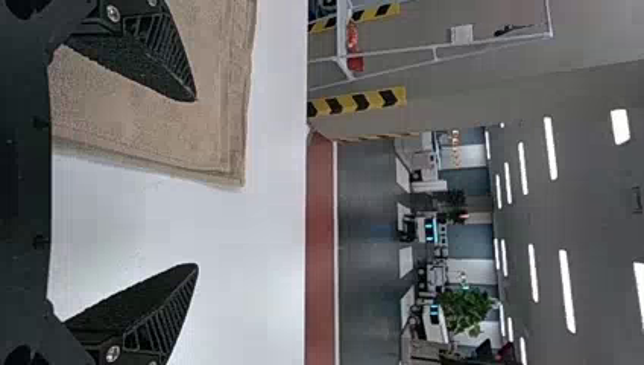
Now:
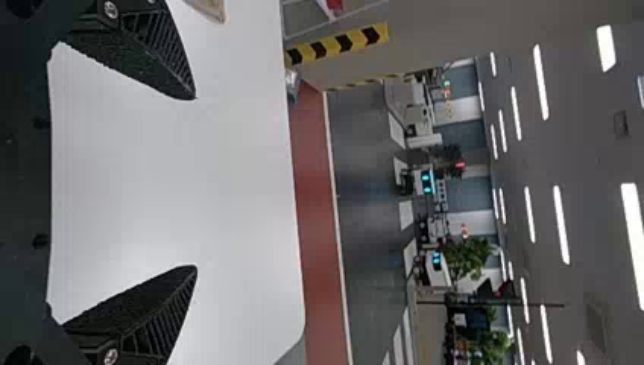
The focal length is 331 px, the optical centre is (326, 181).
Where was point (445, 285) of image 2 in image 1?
[442, 341]
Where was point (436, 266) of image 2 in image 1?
[433, 319]
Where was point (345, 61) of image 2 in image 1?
[360, 119]
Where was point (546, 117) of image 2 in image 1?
[554, 178]
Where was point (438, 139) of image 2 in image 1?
[443, 186]
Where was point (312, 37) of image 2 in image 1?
[329, 93]
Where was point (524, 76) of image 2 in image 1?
[533, 133]
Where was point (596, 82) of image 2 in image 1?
[608, 153]
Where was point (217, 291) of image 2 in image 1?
out of view
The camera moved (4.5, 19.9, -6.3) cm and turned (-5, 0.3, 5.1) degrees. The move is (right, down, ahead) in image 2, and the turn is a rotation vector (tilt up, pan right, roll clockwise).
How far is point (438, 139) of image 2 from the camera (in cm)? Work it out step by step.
Match in image 1: (443, 186)
Lens distortion: small
Corrected for the turn = (443, 186) rotated by (5, -0.3, -5.1) degrees = (440, 147)
Shift in y = 147 - 139 = 8 px, too small to triangulate
Depth: about 893.2 cm
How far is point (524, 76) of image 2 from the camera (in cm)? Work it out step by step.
Match in image 1: (533, 133)
Lens distortion: small
Corrected for the turn = (533, 133) rotated by (5, -0.3, -5.1) degrees = (528, 85)
Shift in y = 85 - 76 = 9 px, too small to triangulate
Depth: about 653.7 cm
